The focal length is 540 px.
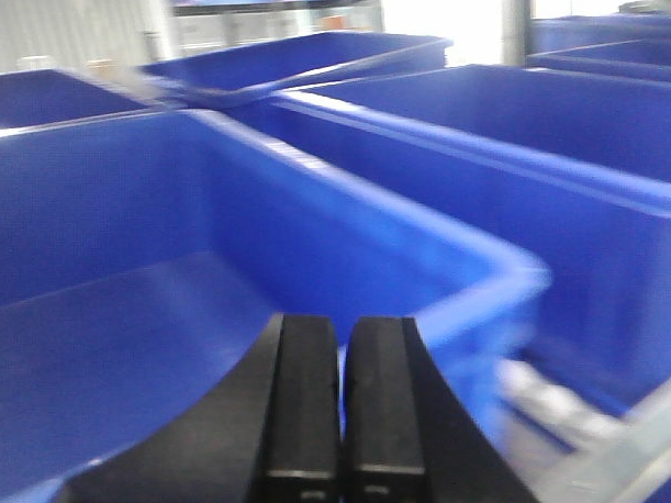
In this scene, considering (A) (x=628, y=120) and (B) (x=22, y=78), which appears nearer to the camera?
(A) (x=628, y=120)

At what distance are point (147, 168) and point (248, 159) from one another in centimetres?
14.9

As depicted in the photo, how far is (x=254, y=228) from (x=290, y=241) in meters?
0.065

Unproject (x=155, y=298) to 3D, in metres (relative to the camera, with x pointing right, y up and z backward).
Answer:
(-0.171, -0.044, -0.516)

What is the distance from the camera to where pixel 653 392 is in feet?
1.227

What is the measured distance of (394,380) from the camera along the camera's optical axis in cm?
9.5

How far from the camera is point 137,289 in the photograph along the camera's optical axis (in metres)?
0.529

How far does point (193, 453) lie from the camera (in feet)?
0.235

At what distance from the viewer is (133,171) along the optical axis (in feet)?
1.719

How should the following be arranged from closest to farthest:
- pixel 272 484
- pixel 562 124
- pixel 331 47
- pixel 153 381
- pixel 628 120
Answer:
pixel 272 484 → pixel 153 381 → pixel 628 120 → pixel 562 124 → pixel 331 47

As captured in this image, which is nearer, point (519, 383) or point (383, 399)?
point (383, 399)

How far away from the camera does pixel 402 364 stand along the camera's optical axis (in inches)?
3.95

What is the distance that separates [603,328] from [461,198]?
0.467 ft

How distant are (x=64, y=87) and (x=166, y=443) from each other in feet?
2.998

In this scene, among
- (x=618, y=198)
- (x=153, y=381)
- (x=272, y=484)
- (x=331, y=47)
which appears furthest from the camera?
(x=331, y=47)

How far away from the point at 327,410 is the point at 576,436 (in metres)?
0.345

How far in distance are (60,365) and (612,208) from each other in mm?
418

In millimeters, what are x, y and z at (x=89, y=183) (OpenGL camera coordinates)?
(-231, 64, -505)

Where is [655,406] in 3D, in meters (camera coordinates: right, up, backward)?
(0.207, -0.101, -0.362)

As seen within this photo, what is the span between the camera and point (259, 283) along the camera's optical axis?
0.500 metres

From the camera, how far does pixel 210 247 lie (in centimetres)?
57.8

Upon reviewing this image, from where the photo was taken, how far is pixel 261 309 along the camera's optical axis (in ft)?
1.600
